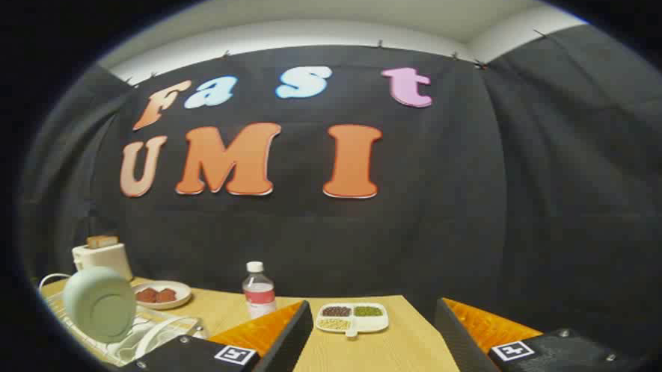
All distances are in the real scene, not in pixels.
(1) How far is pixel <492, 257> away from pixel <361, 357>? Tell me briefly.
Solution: About 61.0 cm, straight-line.
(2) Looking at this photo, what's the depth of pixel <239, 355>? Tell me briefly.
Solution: Depth: 6.3 cm.
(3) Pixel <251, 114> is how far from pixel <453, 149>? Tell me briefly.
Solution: Best guess: 69.3 cm.
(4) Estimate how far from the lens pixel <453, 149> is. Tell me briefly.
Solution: Roughly 74.3 cm.
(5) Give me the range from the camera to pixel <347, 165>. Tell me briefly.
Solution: Somewhere near 74.0 cm.
